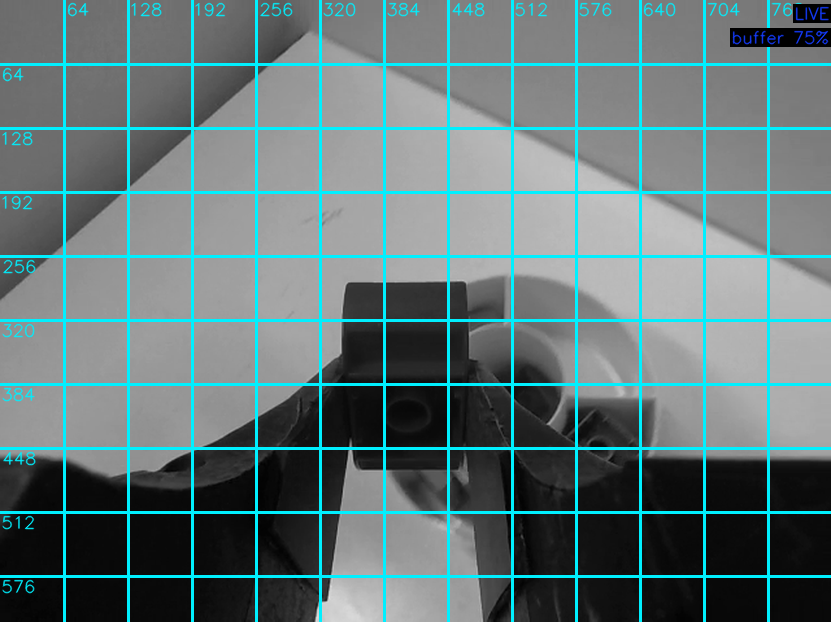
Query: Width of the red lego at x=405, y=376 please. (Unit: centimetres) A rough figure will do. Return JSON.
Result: {"value_cm": 3}
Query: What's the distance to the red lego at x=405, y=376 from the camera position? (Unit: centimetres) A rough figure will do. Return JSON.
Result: {"value_cm": 13}
